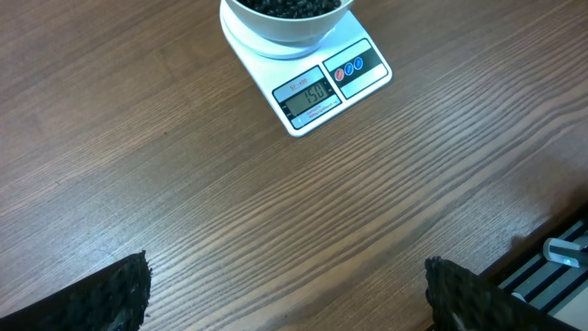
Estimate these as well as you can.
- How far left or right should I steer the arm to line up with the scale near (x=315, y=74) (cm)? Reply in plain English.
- Estimate: 2.4 cm right.
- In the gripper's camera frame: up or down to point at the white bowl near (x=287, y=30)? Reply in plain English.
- Needs to go up.
